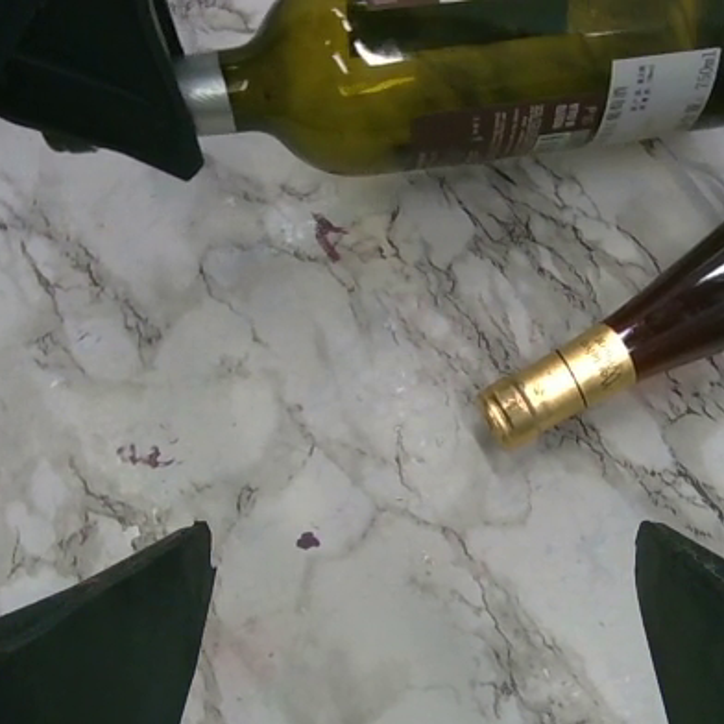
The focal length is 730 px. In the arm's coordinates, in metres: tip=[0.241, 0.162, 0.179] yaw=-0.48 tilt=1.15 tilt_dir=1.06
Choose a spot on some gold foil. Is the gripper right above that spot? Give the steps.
Gold foil: at (543, 396)
Where the gripper would land: (416, 601)
Offset right in the picture ≈ 0.052 m
Offset up in the picture ≈ 0.078 m
Picture right, in the arm's axes = (cos(yaw), sin(yaw)) = (cos(-0.48), sin(-0.48)) = (0.887, -0.462)
Picture up, in the arm's axes = (-sin(yaw), cos(yaw)) = (0.462, 0.887)
Move = offset right · picture right + offset up · picture up = 0.052 · (0.887, -0.462) + 0.078 · (0.462, 0.887) = (0.082, 0.045) m
New position = tip + move = (0.241, 0.162) + (0.082, 0.045) = (0.323, 0.207) m
Distance to move = √(0.082² + 0.045²) = 0.094 m
Lined up (within 0.02 m)? 0.094 ≥ 0.02, so no
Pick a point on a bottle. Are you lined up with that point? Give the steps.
Bottle: at (366, 87)
Where the gripper would land: (416, 601)
Offset right in the picture ≈ -0.019 m
Offset up in the picture ≈ 0.174 m
Picture right, in the arm's axes = (cos(yaw), sin(yaw)) = (cos(-0.48), sin(-0.48)) = (0.887, -0.462)
Picture up, in the arm's axes = (-sin(yaw), cos(yaw)) = (0.462, 0.887)
Move = offset right · picture right + offset up · picture up = -0.019 · (0.887, -0.462) + 0.174 · (0.462, 0.887) = (0.064, 0.163) m
New position = tip + move = (0.241, 0.162) + (0.064, 0.163) = (0.305, 0.325) m
Distance to move = √(0.064² + 0.163²) = 0.175 m
Lined up (within 0.02 m)? 0.175 ≥ 0.02, so no
